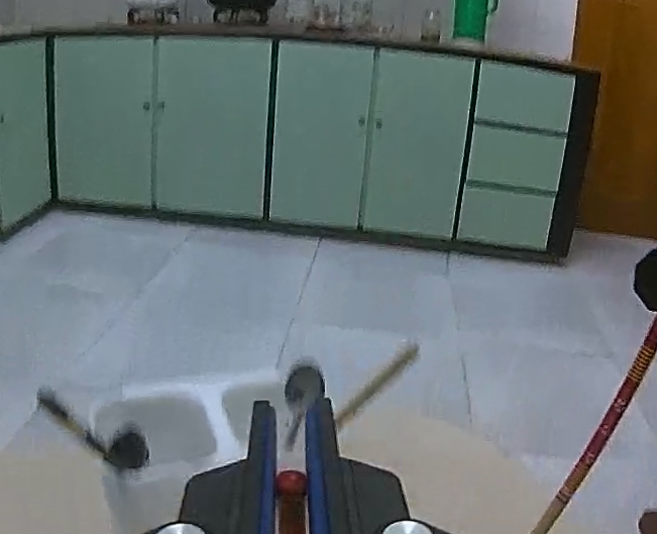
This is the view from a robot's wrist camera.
> Say the depth of the point at [2, 211]. [meters] Number only.
2.1
> For this image, is the point at [354, 313] less than 0.9 m away from the camera?
no
> Compute the depth of the point at [646, 198] in camera coordinates. [meters] Number only.
2.7
> From where this photo was taken, how far away is the point at [379, 416] in meters? Number only.
0.6
> how far between the point at [474, 61] and the point at [365, 273]
[meters] Number only.
0.9
> Next, the distance between the point at [2, 211] and the point at [379, 416]. [meters] Number only.
2.0
